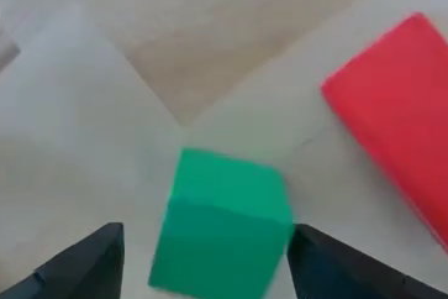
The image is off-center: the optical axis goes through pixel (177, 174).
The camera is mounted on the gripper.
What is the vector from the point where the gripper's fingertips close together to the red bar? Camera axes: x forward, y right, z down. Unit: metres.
(-0.012, 0.056, -0.027)

